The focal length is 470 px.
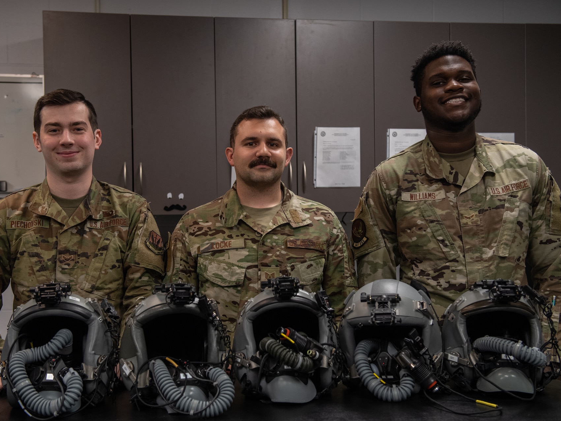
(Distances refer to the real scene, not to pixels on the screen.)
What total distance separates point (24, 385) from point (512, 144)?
71.6 inches

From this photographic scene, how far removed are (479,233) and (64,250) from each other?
1.53m

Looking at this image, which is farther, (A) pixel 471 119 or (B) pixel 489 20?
(B) pixel 489 20

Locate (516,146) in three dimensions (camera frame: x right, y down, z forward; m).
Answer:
(0.90, -0.24, 1.82)

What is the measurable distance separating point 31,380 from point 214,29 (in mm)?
2222

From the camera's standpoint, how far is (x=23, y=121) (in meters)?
2.99

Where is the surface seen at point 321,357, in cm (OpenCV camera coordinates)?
(11, 38, 120)

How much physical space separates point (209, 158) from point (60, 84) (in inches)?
37.2

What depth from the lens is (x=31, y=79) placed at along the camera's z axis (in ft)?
9.86

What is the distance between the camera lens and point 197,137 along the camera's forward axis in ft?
9.05

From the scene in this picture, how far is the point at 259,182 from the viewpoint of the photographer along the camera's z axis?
180 cm

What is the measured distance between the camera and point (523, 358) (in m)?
1.19

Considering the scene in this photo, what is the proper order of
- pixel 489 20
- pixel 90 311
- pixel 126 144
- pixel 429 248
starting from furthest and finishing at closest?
1. pixel 489 20
2. pixel 126 144
3. pixel 429 248
4. pixel 90 311

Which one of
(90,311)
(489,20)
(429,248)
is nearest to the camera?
(90,311)

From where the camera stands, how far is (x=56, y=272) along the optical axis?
171cm

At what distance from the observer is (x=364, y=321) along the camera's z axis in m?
1.24

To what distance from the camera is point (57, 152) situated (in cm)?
173

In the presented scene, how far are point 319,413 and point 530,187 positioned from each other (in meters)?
1.13

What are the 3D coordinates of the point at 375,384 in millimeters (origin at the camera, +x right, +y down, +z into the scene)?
(247, 450, 1216)

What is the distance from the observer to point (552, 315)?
1.52 m

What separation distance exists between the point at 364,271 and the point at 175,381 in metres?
0.82

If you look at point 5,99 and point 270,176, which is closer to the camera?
point 270,176

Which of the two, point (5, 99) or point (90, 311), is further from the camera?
point (5, 99)
